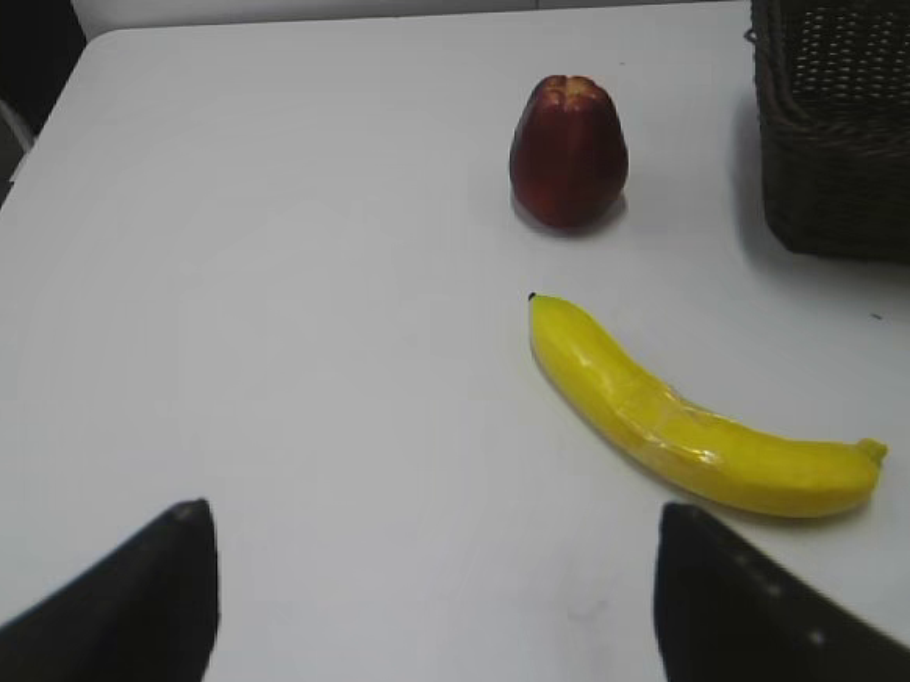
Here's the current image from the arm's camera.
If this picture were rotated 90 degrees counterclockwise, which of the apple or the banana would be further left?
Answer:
the apple
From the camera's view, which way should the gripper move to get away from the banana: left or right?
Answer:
left
